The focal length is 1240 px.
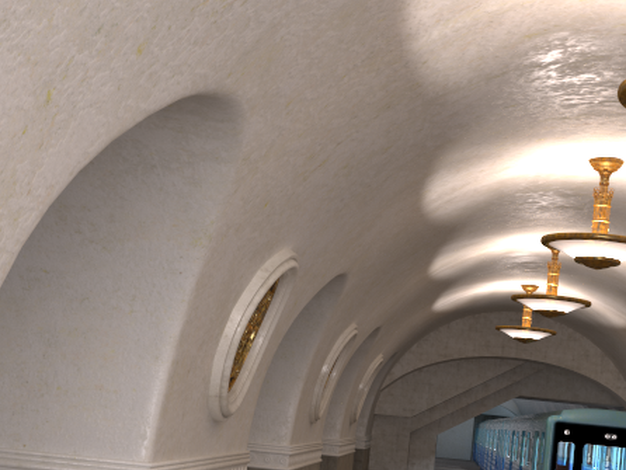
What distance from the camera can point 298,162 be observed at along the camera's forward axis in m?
6.93

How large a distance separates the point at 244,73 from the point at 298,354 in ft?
24.6

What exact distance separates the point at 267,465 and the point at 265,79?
7.63 meters

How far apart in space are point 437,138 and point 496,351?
54.3 ft

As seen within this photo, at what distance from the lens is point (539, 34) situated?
23.5 ft

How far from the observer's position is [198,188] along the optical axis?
6.17 m

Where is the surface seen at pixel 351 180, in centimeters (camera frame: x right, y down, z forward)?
(26, -36, 832)

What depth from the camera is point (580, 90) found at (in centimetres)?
855

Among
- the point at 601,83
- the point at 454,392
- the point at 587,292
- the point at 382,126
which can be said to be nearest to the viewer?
the point at 382,126

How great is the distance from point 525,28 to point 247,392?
12.1ft

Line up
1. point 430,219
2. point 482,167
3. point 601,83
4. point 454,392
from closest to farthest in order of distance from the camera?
1. point 601,83
2. point 482,167
3. point 430,219
4. point 454,392

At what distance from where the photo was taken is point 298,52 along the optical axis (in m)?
5.49

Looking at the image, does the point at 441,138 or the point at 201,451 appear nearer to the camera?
the point at 201,451

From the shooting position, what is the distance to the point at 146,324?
21.7ft

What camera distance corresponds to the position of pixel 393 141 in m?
8.16

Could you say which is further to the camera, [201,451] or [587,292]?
[587,292]

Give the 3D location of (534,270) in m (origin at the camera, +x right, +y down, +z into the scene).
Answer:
(3.27, 0.51, 18.26)

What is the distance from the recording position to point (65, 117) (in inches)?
156

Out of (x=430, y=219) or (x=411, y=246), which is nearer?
(x=430, y=219)

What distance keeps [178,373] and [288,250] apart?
1.61 metres

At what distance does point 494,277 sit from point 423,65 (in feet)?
40.4

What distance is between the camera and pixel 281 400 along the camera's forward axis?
41.1ft

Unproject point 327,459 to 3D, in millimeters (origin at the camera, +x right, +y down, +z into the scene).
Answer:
(214, 3337, 18354)
